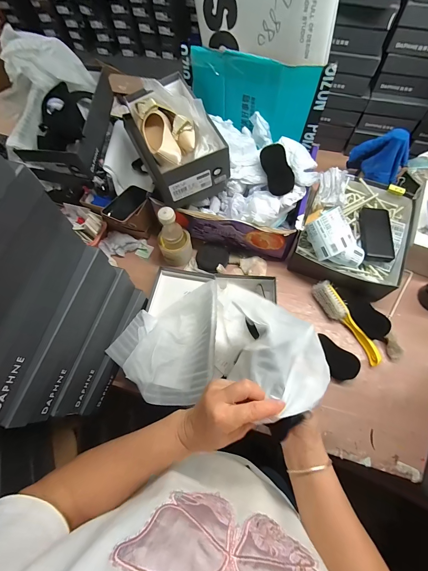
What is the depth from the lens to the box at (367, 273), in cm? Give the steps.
Opposite edges: (298, 234), (402, 275)
Actual span across the view ≈ 30.3 cm
Span in the image = √((402 - 298)² + (275 - 234)²) = 112 px
Focal length ≈ 260 px
Depth = focal length · actual span / span in the image = 260 · 30.3 / 112 = 70.3 cm
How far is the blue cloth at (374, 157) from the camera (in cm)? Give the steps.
Opposite edges: (348, 157), (408, 157)
Actual span across the view ≈ 16.8 cm
Span in the image = 408 - 348 = 60 px
Depth = focal length · actual span / span in the image = 260 · 16.8 / 60 = 72.8 cm
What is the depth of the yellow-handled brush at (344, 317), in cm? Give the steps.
Opposite edges: (316, 283), (376, 366)
Actual span across the view ≈ 25.8 cm
Span in the image = √((376 - 316)² + (366 - 283)²) = 102 px
Depth = focal length · actual span / span in the image = 260 · 25.8 / 102 = 65.8 cm
